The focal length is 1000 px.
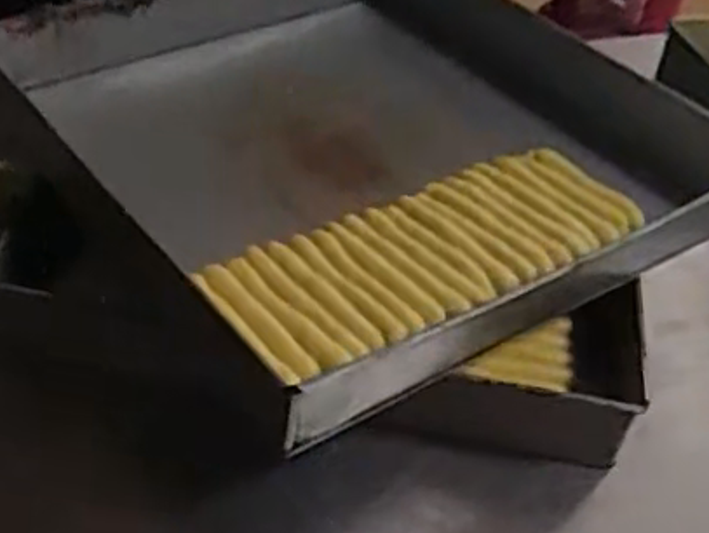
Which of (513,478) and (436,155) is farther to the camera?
(436,155)

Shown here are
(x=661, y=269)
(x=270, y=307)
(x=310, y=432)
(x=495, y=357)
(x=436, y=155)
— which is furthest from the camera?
(x=436, y=155)

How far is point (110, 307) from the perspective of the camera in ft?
2.061

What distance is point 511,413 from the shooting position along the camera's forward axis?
605mm

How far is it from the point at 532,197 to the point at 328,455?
233mm

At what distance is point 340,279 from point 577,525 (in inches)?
7.95

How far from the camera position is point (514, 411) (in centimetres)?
60.4

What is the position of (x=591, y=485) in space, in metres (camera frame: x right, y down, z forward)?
(0.144, 0.134, 0.625)

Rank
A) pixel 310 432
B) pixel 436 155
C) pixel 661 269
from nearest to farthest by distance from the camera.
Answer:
pixel 310 432 < pixel 661 269 < pixel 436 155

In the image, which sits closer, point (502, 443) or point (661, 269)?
point (502, 443)

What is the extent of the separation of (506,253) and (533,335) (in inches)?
2.29

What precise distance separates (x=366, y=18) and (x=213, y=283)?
16.88 inches

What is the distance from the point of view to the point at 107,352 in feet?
2.104

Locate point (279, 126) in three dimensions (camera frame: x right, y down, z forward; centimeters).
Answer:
(-6.0, -11.2, 79.9)

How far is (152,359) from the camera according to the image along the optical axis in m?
0.629

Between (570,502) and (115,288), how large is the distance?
0.307m

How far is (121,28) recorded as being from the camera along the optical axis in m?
0.812

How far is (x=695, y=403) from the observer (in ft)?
2.264

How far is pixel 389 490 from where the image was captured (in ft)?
2.029

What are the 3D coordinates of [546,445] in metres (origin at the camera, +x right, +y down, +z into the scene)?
(0.116, 0.109, 0.620)

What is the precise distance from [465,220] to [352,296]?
119 mm

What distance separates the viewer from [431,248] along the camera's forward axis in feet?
2.146

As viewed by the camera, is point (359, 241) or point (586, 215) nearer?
point (359, 241)
